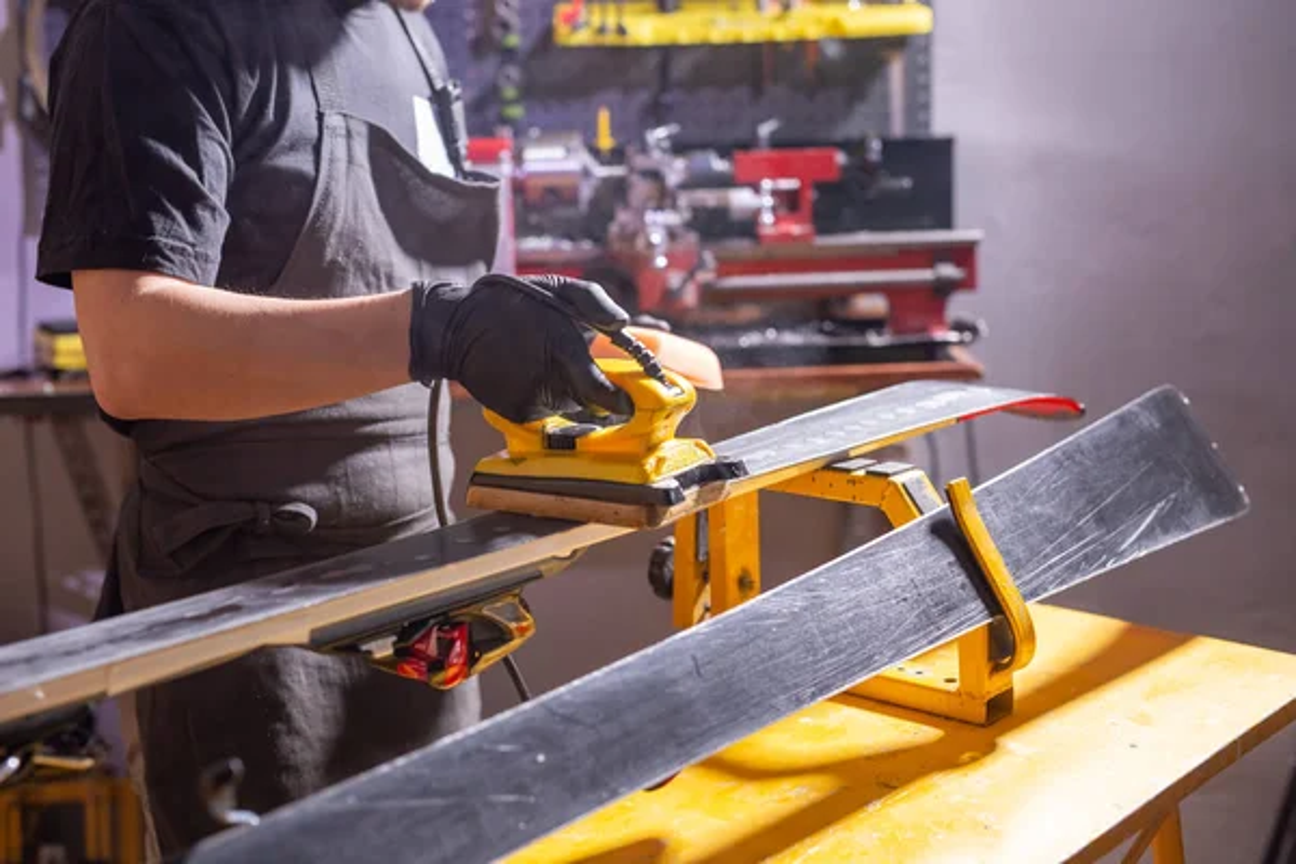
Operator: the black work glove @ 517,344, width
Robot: I'd say 4.3 inches.
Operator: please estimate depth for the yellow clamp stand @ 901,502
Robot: 69.7 inches from the camera.
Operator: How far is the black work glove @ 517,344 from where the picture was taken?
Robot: It's roughly 59.1 inches from the lens.
